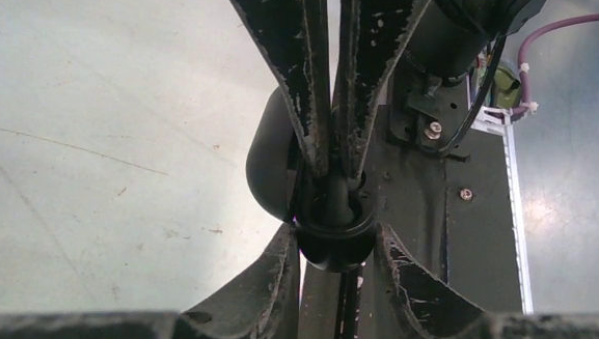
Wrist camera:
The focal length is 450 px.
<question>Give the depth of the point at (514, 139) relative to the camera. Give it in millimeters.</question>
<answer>about 369 millimeters</answer>
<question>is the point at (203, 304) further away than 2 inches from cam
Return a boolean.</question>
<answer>true</answer>
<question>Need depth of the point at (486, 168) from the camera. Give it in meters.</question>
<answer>about 0.342 meters</answer>
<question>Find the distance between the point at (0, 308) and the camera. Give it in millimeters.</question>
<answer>about 228 millimeters</answer>
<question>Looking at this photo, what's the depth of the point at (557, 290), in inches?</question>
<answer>about 11.9 inches</answer>
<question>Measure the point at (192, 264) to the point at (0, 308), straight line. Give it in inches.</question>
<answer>about 3.5 inches</answer>
